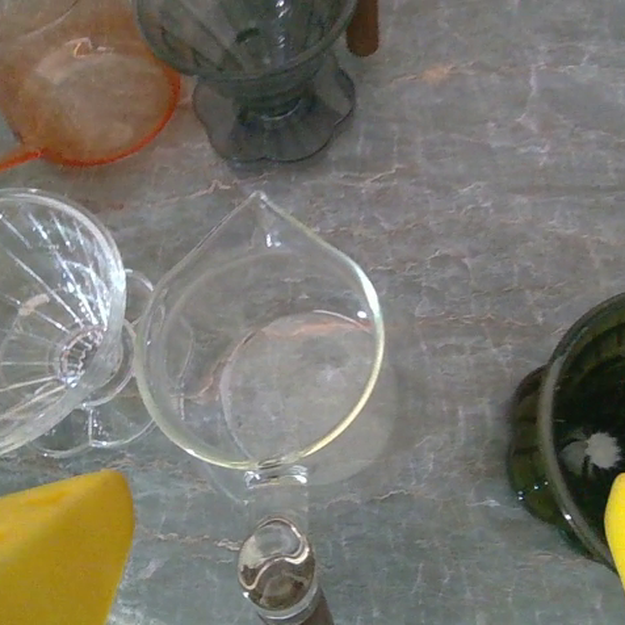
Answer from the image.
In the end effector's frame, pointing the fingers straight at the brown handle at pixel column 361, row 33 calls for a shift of 0.5 cm left and 8.5 cm up.
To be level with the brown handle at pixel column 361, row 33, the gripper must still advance 26.4 cm.
